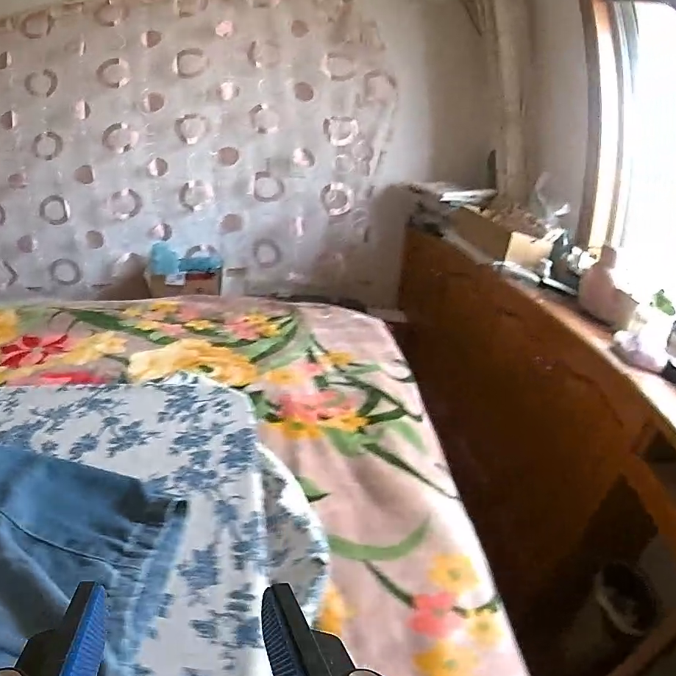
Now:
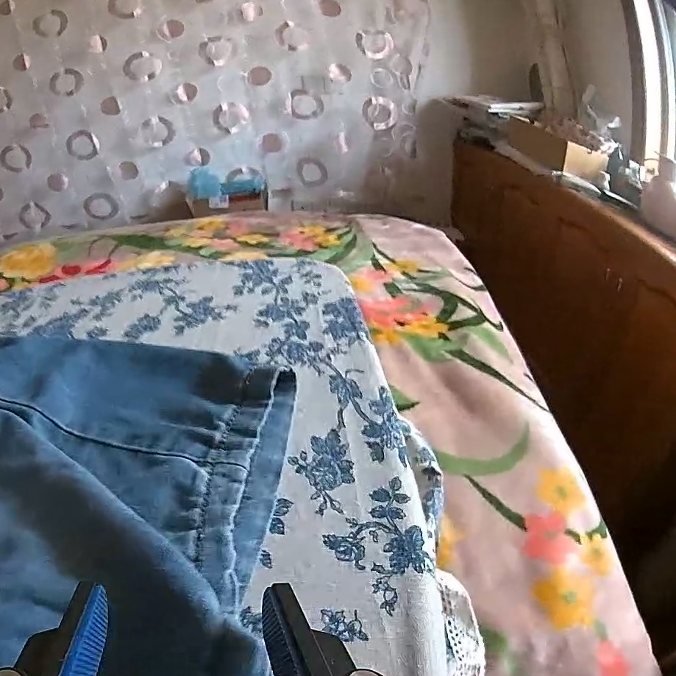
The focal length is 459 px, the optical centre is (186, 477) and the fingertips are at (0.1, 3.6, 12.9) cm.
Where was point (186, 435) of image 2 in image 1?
[107, 544]
